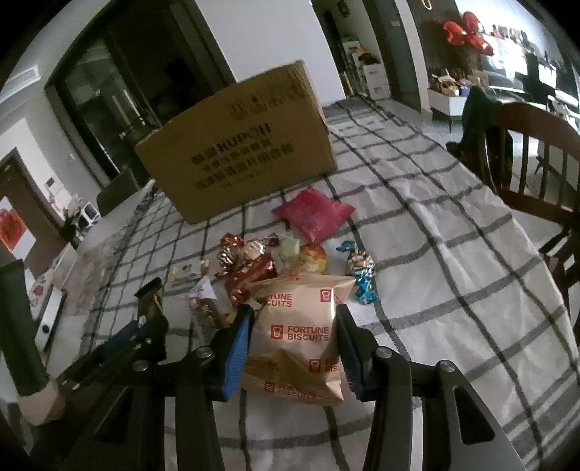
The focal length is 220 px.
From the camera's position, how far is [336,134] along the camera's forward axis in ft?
1.17

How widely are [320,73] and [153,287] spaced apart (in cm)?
140.0

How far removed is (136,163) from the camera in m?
1.46

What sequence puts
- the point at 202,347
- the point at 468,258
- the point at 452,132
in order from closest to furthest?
1. the point at 202,347
2. the point at 468,258
3. the point at 452,132

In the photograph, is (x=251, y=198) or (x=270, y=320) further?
(x=251, y=198)

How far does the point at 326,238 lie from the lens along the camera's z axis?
203 mm

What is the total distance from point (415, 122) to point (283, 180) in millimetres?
2420

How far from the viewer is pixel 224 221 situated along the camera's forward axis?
287 mm

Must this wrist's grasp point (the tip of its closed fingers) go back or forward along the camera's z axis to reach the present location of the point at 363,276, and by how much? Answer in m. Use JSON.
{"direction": "forward", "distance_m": 0.022}

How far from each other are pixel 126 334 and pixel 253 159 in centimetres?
23.1

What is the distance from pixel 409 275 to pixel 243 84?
23.6 centimetres

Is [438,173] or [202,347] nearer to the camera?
[202,347]

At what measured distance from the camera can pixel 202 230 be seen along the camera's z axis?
0.29 meters

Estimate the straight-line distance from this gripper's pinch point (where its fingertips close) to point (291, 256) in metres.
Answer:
0.07

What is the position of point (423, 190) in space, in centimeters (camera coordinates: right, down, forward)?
(13.4, -6.1, 19.8)

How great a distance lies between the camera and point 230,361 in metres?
0.07

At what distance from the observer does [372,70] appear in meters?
2.33

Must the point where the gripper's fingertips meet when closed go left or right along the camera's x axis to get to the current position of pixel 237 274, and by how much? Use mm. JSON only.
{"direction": "left", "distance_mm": 50}

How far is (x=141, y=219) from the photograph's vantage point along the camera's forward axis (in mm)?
455

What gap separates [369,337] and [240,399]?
0.11 m

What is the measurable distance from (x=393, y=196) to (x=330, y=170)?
9.7 cm

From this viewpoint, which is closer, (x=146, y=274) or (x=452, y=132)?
(x=146, y=274)

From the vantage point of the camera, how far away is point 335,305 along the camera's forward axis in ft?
0.36

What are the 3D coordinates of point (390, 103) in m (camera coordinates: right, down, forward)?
(1.358, -2.063, 2.437)

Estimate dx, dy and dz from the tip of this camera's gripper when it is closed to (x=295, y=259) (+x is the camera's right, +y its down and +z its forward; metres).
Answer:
(0.000, -0.029, 0.054)

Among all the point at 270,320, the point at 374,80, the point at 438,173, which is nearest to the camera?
the point at 270,320

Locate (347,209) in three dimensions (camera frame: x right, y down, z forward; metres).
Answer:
(0.052, -0.038, 0.207)
